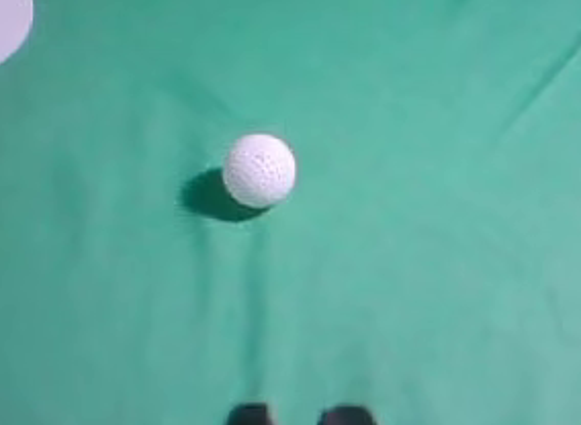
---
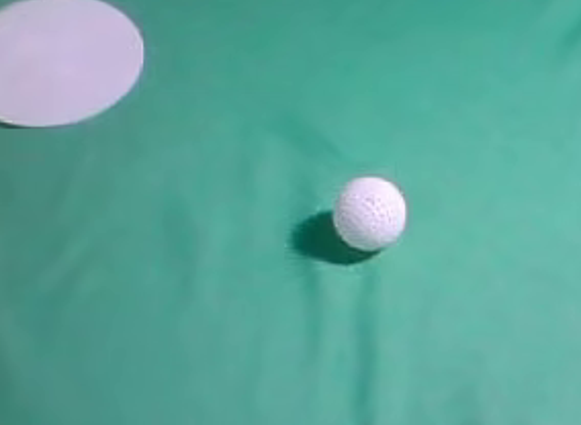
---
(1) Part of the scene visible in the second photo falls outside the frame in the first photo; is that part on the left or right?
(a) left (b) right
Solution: a
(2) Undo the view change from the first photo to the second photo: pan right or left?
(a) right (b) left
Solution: a
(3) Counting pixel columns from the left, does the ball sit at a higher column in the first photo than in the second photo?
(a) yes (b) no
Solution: b
